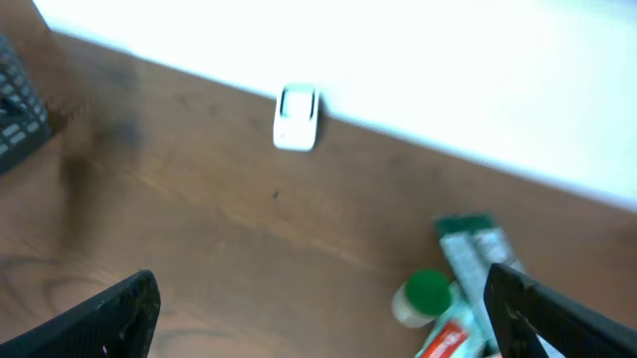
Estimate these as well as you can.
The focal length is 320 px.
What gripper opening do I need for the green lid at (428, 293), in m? It measures about 0.065 m.
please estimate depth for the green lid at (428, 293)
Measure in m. 0.456 m, roughly.
